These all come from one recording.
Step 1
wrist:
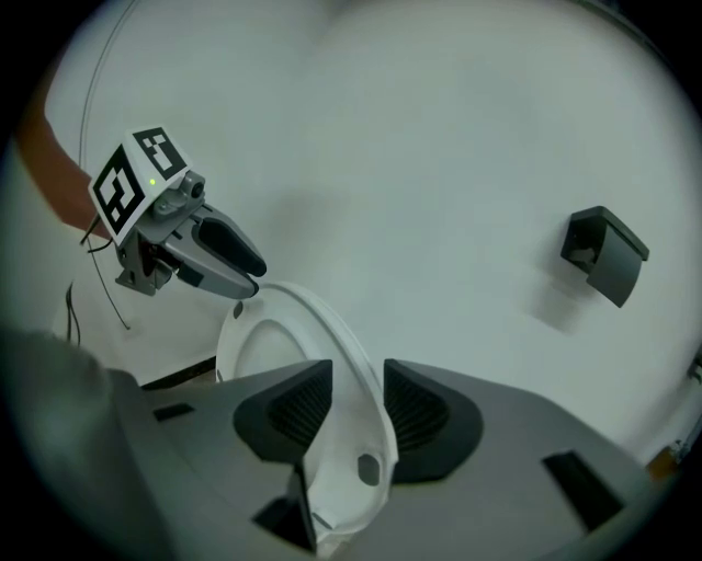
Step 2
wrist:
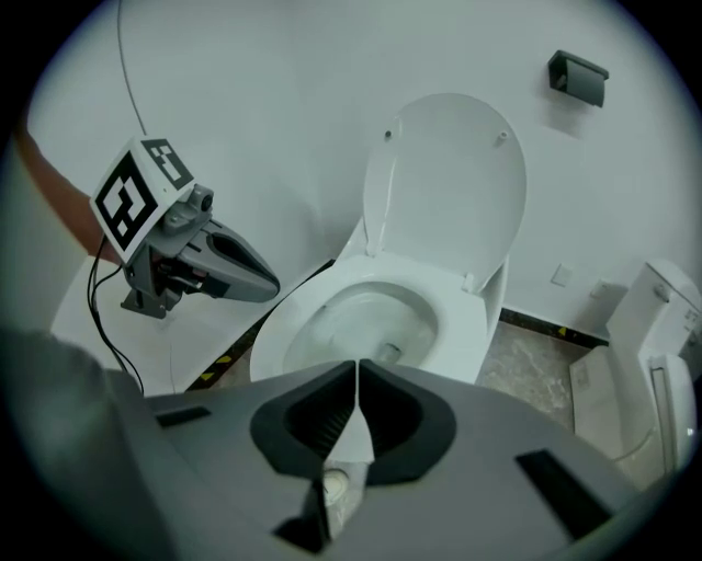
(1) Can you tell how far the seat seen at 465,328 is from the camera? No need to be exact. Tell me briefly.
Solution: 25 centimeters from the camera.
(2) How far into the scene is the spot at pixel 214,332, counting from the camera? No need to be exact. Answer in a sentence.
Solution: I'd say 55 centimeters.
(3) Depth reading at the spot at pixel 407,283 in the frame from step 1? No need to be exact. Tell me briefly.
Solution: 28 centimeters from the camera.
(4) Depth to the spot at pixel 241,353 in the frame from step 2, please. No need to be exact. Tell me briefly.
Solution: 65 centimeters, roughly.
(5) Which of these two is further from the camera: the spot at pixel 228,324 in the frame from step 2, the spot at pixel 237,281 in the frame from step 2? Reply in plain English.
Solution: Looks like the spot at pixel 228,324 in the frame from step 2.
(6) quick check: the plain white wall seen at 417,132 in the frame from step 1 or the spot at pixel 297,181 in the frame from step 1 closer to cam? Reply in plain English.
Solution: The plain white wall seen at 417,132 in the frame from step 1, I think.
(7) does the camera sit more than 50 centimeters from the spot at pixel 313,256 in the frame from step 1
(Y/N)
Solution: N.
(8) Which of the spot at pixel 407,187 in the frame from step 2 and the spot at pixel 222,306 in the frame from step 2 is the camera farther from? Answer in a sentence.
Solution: It would be the spot at pixel 222,306 in the frame from step 2.
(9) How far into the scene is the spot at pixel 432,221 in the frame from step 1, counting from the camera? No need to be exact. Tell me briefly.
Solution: Depth: 27 centimeters.
